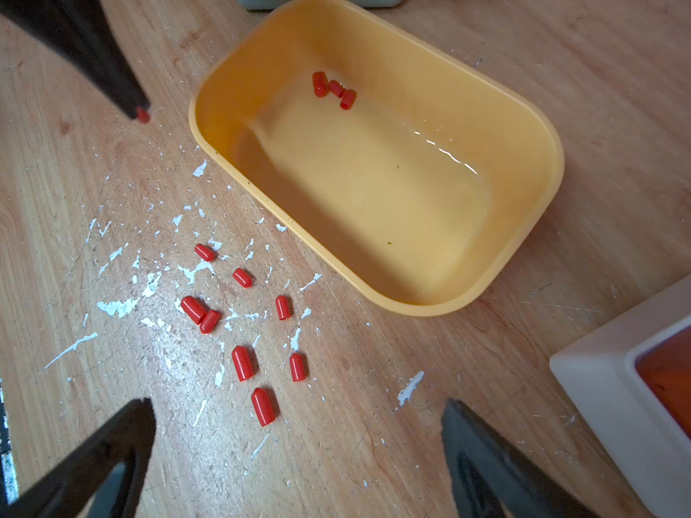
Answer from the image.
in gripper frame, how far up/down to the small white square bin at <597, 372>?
3.7 cm down
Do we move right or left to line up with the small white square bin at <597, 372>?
right
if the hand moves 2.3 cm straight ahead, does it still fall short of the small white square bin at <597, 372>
yes
